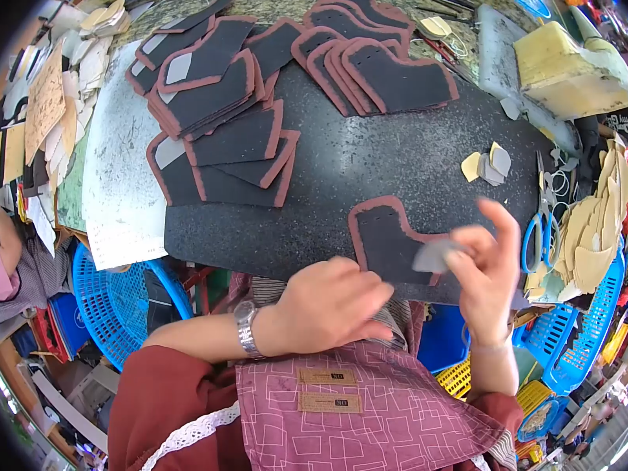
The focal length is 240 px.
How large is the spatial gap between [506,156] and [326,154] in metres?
0.24

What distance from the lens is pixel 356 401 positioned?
180 millimetres

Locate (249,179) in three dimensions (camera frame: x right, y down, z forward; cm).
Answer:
(-6.4, -5.6, 23.1)

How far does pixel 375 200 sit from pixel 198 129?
20.6cm

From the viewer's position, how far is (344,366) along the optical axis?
0.22 meters

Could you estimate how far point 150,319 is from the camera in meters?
0.51

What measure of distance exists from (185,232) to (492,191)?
15.26 inches

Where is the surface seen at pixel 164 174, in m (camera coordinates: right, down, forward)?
(-0.173, -0.071, 0.234)

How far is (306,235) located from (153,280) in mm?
475

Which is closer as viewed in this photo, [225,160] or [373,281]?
[373,281]

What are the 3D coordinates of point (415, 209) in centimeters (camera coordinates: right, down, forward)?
(11.5, -3.1, 25.7)

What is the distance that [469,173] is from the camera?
246 mm

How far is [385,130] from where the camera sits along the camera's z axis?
239 mm

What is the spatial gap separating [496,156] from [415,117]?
118mm

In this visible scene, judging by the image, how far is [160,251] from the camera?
280mm

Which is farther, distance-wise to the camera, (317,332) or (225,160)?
(225,160)

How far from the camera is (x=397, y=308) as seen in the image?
38.8 cm

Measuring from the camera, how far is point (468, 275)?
167mm

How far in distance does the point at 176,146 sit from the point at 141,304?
1.962ft

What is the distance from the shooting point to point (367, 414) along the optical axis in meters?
0.17
